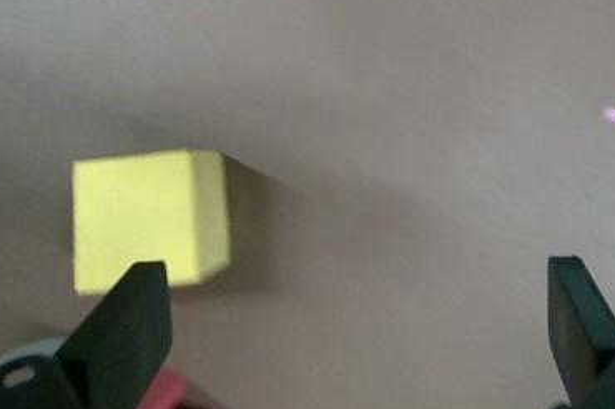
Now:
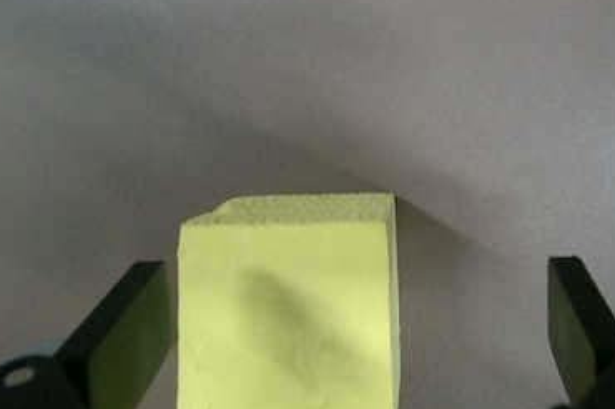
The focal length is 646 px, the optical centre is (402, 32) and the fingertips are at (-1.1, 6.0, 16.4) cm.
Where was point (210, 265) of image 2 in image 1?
[91, 184]
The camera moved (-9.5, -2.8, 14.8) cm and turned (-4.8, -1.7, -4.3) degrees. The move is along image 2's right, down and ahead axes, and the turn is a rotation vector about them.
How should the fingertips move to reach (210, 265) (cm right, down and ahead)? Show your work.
In image 1: (91, 184)
Lens distortion: small
Corrected for the turn = (91, 184) rotated by (4.8, 1.7, 4.3) degrees = (110, 104)
Disparity in y = 104 - 265 = -161 px
Pixels from centre = 104 - 32 = 72 px
Depth = (focal length * move down - pixels from centre * move ahead) / disparity = (646 * (-2.8) - 72 * 14.8) / (-161) = (-1808.8 - 1065.6) / (-161) = -2874.4 / (-161) = 17.9 cm
Right of the camera = (x - centre x) * depth / focal length = (210 - 402) * 17.9 / 646 = -5.3 cm
Down from the camera = (y - centre y) * depth / focal length = (265 - 32) * 17.9 / 646 = 6.5 cm
From the fingertips = (right, down, depth) - fingertips = (-5.3, 6.5, 17.9) - (-1.1, 6.0, 16.4) = (-4.2, 0.5, 1.5) cm
Would closing now pinch that exact spot? maybe
